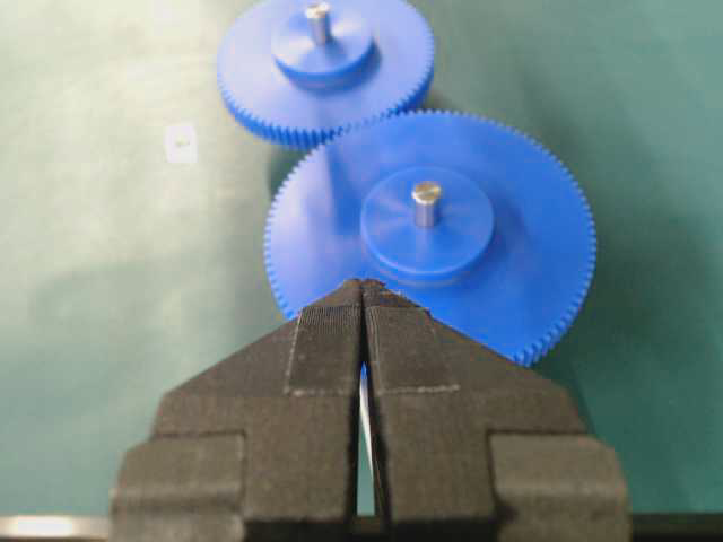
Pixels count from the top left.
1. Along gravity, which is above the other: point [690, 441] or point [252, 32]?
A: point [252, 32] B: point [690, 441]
A
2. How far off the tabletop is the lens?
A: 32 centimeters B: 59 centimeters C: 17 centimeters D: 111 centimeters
A
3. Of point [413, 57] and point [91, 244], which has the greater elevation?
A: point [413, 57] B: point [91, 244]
A
